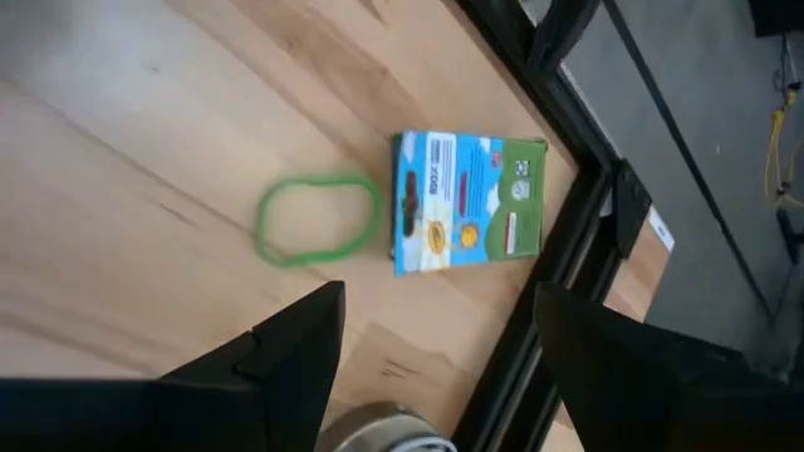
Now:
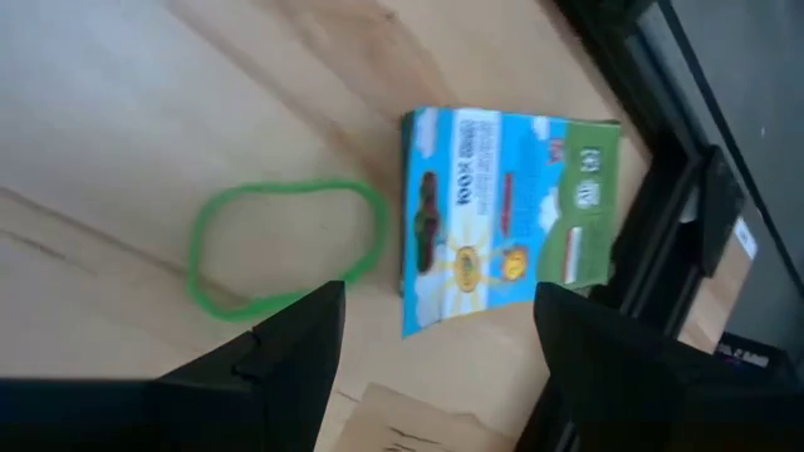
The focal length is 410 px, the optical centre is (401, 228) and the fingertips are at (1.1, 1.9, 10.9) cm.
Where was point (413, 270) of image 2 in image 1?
[401, 234]
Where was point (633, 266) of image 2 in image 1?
[563, 246]
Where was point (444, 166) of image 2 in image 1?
[420, 168]
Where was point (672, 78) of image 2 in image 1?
[586, 111]
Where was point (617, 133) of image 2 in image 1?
[543, 149]
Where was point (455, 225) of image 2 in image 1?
[428, 207]
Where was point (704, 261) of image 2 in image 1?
[619, 246]
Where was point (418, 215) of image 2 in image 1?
[404, 199]
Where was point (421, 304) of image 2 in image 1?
[406, 258]
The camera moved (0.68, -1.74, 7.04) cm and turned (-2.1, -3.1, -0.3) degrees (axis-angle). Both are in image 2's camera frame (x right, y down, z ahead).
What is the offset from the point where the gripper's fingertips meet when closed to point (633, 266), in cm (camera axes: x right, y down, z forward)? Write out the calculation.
Same point in image 1: (563, 246)
Lens distortion: small
With the camera's turn undone = (563, 246) rotated by (2.1, 3.1, 0.3) degrees = (589, 232)
Shift in x = 589 - 633 = -44 px
Pixels from centre = 589 - 401 = 188 px
Depth = (focal length * move right - pixels from centre * move ahead) / shift = (410 * 0.68 - 188 * 7.04) / (-44) = (278.8 - 1323.52) / (-44) = -1044.72 / (-44) = 23.7 cm
Right of the camera = (x - centre x) * depth / focal length = (633 - 401) * 23.7 / 410 = 13.4 cm
Down from the camera = (y - centre y) * depth / focal length = (266 - 228) * 23.7 / 410 = 2.2 cm
From the fingertips = (right, down, depth) - fingertips = (13.4, 2.2, 23.7) - (1.1, 1.9, 10.9) = (12.3, 0.3, 12.8) cm
Between the fingers? no
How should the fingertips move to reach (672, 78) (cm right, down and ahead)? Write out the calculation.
Same point in image 1: (586, 111)
Lens distortion: small
With the camera's turn undone = (586, 111) rotated by (2.1, 3.1, 0.3) degrees = (616, 92)
Shift in x = 616 - 672 = -56 px
Pixels from centre = 616 - 401 = 215 px
Depth = (focal length * move right - pixels from centre * move ahead) / shift = (410 * 0.68 - 215 * 7.04) / (-56) = (278.8 - 1513.6) / (-56) = -1234.8 / (-56) = 22.1 cm
Right of the camera ~ 14.8 cm
Down from the camera ~ -8.2 cm
From the fingertips = (right, down, depth) - fingertips = (14.8, -8.2, 22.1) - (1.1, 1.9, 10.9) = (13.7, -10.1, 11.2) cm
Between the fingers? no
